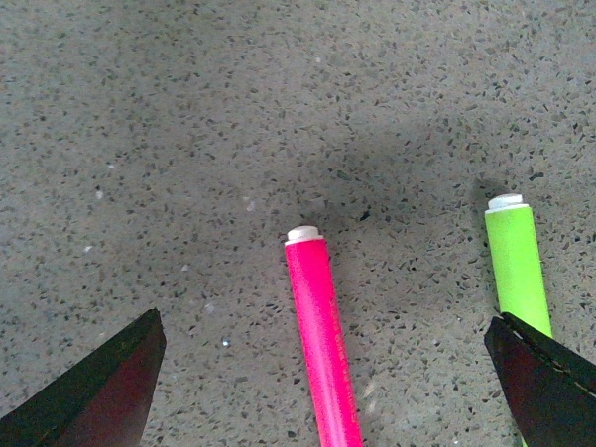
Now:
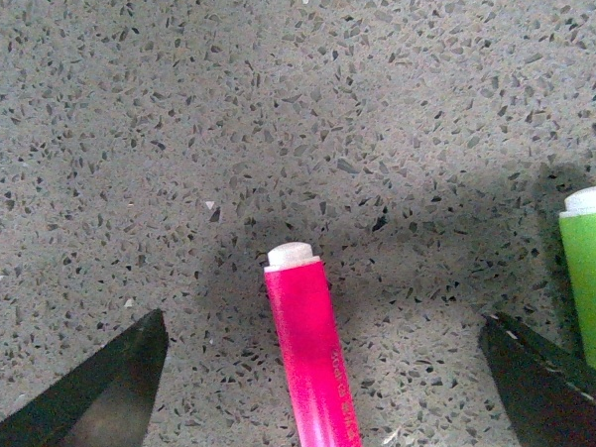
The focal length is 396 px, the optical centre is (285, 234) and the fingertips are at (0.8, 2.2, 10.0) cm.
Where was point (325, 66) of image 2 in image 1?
[331, 106]
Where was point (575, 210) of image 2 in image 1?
[495, 208]
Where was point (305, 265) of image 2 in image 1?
[314, 240]
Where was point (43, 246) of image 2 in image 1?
[122, 225]
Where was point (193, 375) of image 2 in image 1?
[230, 320]
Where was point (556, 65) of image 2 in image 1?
[486, 113]
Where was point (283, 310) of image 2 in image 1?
[297, 272]
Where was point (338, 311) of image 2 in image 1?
[335, 275]
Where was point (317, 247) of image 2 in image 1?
[321, 230]
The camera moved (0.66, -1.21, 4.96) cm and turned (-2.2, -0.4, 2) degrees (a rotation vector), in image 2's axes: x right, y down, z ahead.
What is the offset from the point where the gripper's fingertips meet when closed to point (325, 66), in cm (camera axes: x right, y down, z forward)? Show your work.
In image 1: (331, 106)
Lens distortion: small
With the camera's turn undone = (331, 106) rotated by (2.2, 0.4, -2) degrees = (330, 87)
Shift in y = 87 - 66 = 21 px
Pixels from centre = 87 - 234 = -147 px
Depth = (focal length * move down - pixels from centre * move ahead) / shift = (396 * (-1.21) - (-147) * 4.96) / 21 = (-479.16 - (-729.12)) / 21 = 249.96 / 21 = 11.9 cm
Right of the camera = (x - centre x) * depth / focal length = (325 - 285) * 11.9 / 396 = 1.2 cm
Down from the camera = (y - centre y) * depth / focal length = (66 - 234) * 11.9 / 396 = -5.0 cm
From the fingertips = (right, down, depth) - fingertips = (1.2, -5.0, 11.9) - (0.8, 2.2, 10.0) = (0.4, -7.2, 1.9) cm
If I closed now, would that point be between the fingertips? no
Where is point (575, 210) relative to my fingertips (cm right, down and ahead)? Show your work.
In image 1: (495, 208)
Lens distortion: small
With the camera's turn undone = (495, 208) rotated by (2.2, 0.4, -2) degrees = (498, 185)
Shift in x = 498 - 575 = -77 px
Pixels from centre = 498 - 285 = 213 px
Depth = (focal length * move right - pixels from centre * move ahead) / shift = (396 * 0.66 - 213 * 4.96) / (-77) = (261.36 - 1056.48) / (-77) = -795.12 / (-77) = 10.3 cm
Right of the camera = (x - centre x) * depth / focal length = (575 - 285) * 10.3 / 396 = 7.5 cm
Down from the camera = (y - centre y) * depth / focal length = (210 - 234) * 10.3 / 396 = -0.6 cm
From the fingertips = (right, down, depth) - fingertips = (7.5, -0.6, 10.3) - (0.8, 2.2, 10.0) = (6.7, -2.8, 0.3) cm
If I closed now, would that point be between the fingertips? no
